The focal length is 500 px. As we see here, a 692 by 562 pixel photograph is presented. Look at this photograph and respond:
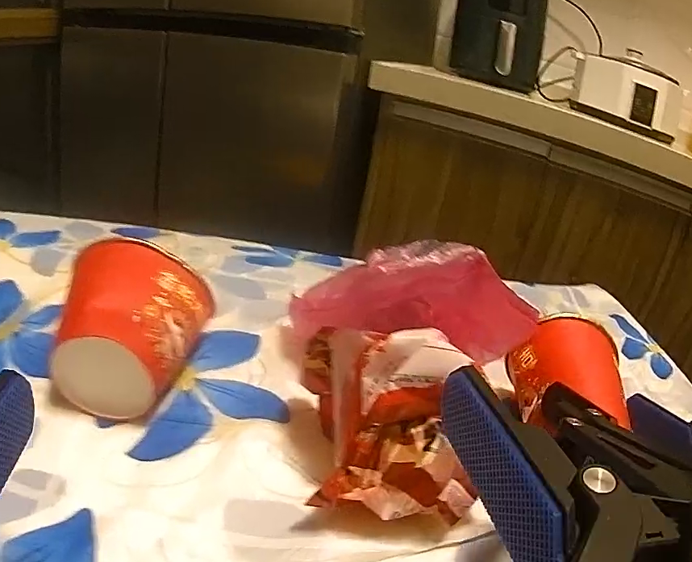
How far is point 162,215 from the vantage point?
3.127ft

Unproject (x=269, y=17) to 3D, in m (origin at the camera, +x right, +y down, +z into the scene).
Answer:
(-0.108, -0.424, 0.719)

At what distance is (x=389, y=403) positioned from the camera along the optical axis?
0.188 metres

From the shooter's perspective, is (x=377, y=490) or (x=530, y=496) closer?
(x=530, y=496)

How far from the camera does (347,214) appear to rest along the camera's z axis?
926 millimetres

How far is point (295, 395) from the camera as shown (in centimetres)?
25.7

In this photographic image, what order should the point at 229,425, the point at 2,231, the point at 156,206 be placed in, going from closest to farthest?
1. the point at 229,425
2. the point at 2,231
3. the point at 156,206

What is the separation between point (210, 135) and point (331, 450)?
0.742 metres

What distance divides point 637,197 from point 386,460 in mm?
771

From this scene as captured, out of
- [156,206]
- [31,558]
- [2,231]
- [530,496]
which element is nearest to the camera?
[530,496]

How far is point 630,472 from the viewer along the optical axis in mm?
124

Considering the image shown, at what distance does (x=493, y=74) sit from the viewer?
3.246 ft

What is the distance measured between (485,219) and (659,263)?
1.125 ft

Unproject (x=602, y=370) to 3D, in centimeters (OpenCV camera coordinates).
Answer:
(13.5, 4.7, 23.2)

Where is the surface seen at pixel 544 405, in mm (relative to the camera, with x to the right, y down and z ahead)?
(92, 56, 210)

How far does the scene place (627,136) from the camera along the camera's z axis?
70.6 cm

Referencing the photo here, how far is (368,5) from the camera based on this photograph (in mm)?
731

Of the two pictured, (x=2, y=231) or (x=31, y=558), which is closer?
(x=31, y=558)

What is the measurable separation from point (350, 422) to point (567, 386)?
100 mm

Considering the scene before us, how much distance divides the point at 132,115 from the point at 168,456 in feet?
2.861

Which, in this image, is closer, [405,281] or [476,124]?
[405,281]

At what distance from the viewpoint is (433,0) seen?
110.8 cm

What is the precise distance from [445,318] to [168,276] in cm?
14.2
